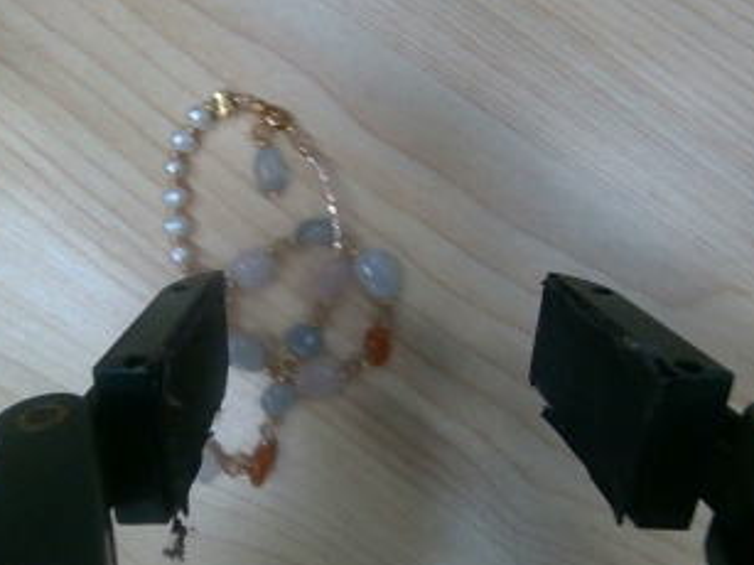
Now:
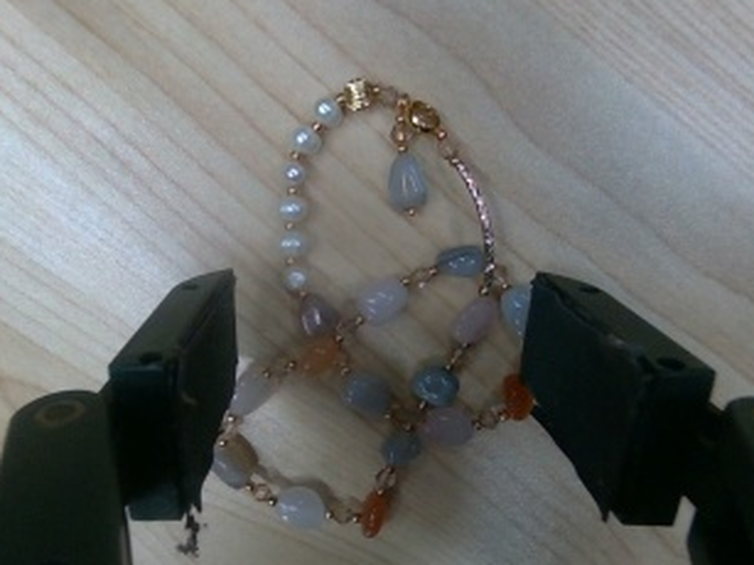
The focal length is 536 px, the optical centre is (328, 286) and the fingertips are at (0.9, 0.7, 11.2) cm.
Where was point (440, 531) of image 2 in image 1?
[322, 479]
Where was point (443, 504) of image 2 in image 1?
[321, 452]
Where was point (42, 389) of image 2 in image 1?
out of view
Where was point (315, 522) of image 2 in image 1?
[211, 477]
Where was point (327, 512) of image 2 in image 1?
[221, 468]
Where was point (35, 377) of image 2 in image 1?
out of view
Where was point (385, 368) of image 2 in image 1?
[258, 327]
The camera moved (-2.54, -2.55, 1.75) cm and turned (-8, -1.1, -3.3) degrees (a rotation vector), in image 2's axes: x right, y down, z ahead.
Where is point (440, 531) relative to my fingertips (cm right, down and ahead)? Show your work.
Same point in image 1: (322, 479)
Lens distortion: small
Corrected for the turn = (322, 479) rotated by (8, 1.1, 3.3) degrees = (324, 398)
Disparity in y = 398 - 531 = -133 px
Pixels from centre = 398 - 286 = 112 px
Depth = (focal length · move down - pixels from centre · move ahead) / disparity = (536 · (-2.55) - 112 · 1.75) / (-133) = (-1366.8 - 196) / (-133) = -1562.8 / (-133) = 11.8 cm
Right of the camera = (x - centre x) · depth / focal length = (440 - 328) · 11.8 / 536 = 2.5 cm
Down from the camera = (y - centre y) · depth / focal length = (531 - 286) · 11.8 / 536 = 5.4 cm
From the fingertips = (right, down, depth) - fingertips = (2.5, 5.4, 11.8) - (0.9, 0.7, 11.2) = (1.6, 4.7, 0.6) cm
Is that point where the fingertips would close? no
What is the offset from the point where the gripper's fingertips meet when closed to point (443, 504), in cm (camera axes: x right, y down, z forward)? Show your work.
Same point in image 1: (321, 452)
Lens distortion: small
Corrected for the turn = (321, 452) rotated by (8, 1.1, 3.3) degrees = (324, 373)
Disparity in y = 373 - 504 = -131 px
Pixels from centre = 373 - 286 = 87 px
Depth = (focal length · move down - pixels from centre · move ahead) / disparity = (536 · (-2.55) - 87 · 1.75) / (-131) = (-1366.8 - 152.25) / (-131) = -1519.05 / (-131) = 11.6 cm
Right of the camera = (x - centre x) · depth / focal length = (443 - 328) · 11.6 / 536 = 2.5 cm
Down from the camera = (y - centre y) · depth / focal length = (504 - 286) · 11.6 / 536 = 4.7 cm
From the fingertips = (right, down, depth) - fingertips = (2.5, 4.7, 11.6) - (0.9, 0.7, 11.2) = (1.6, 4.0, 0.4) cm
Is that point where the fingertips would close? no
